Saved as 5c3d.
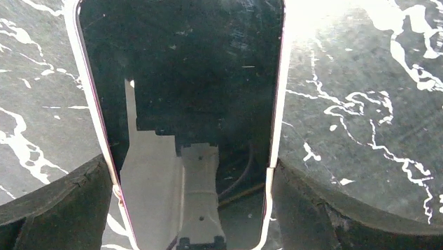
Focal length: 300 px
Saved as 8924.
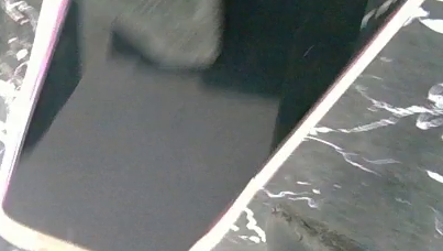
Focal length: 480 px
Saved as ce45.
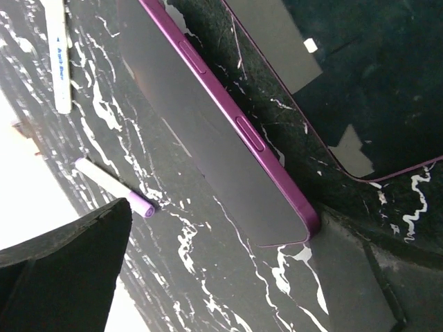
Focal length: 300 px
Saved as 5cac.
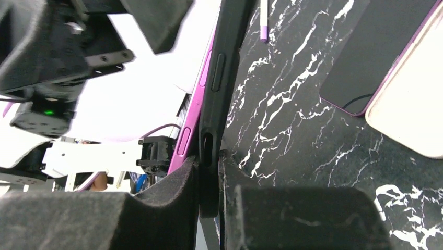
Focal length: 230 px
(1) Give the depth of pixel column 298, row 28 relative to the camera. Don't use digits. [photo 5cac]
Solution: Thirty-six centimetres
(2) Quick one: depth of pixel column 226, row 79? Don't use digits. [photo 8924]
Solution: Twelve centimetres
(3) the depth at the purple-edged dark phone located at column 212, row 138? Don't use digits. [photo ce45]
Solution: Fifteen centimetres
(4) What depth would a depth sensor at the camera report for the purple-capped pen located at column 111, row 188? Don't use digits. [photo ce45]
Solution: Thirty centimetres
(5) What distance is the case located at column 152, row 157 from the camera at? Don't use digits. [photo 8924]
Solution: Thirteen centimetres
